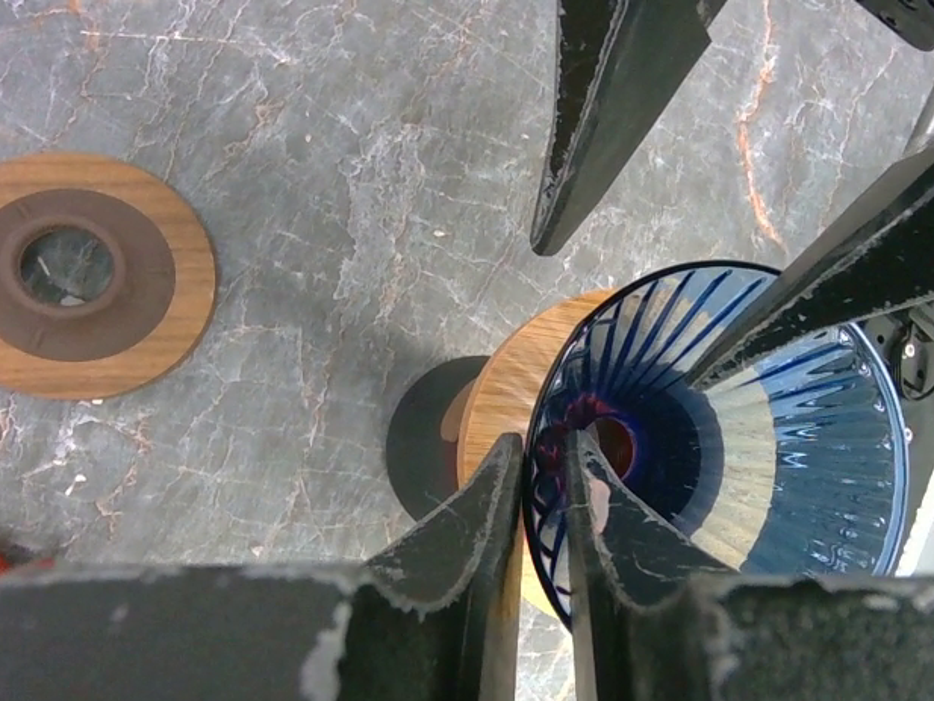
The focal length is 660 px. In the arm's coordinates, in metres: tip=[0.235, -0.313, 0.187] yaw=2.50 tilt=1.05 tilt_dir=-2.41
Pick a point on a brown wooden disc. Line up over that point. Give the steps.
Brown wooden disc: pixel (80, 352)
Where the gripper would land: (424, 451)
Gap right in the picture ≈ -0.137 m
Gap up in the picture ≈ 0.038 m
Picture right, in the arm's axes = (cos(yaw), sin(yaw)) = (cos(2.50), sin(2.50)) = (-0.801, 0.598)
Picture up, in the arm's axes = (-sin(yaw), cos(yaw)) = (-0.598, -0.801)
Move = gap right × picture right + gap up × picture up = -0.137 × (-0.801, 0.598) + 0.038 × (-0.598, -0.801) = (0.087, -0.112) m
Goal = tip + move = (0.235, -0.313) + (0.087, -0.112) = (0.322, -0.425) m
Distance to move = √(0.087² + (-0.112)²) = 0.142 m
Lined up already (within 0.02 m)? 0.142 ≥ 0.02, so no
